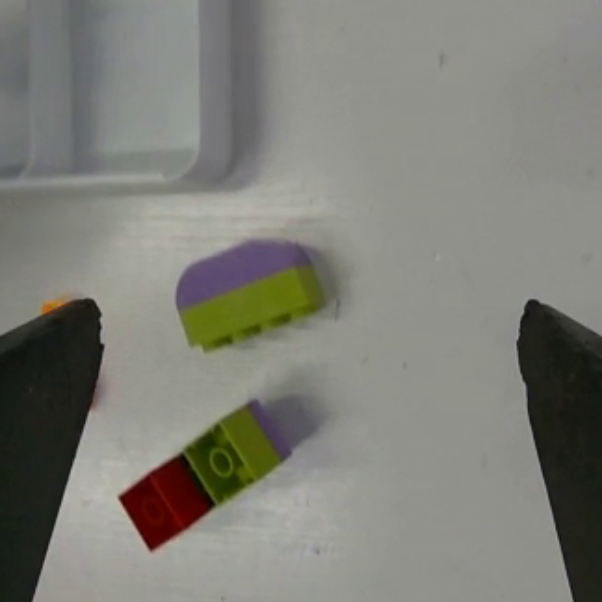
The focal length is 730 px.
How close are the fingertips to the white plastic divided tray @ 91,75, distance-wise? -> 30.5 centimetres.
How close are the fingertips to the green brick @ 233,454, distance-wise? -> 20.1 centimetres.
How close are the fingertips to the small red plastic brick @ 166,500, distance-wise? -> 23.1 centimetres.
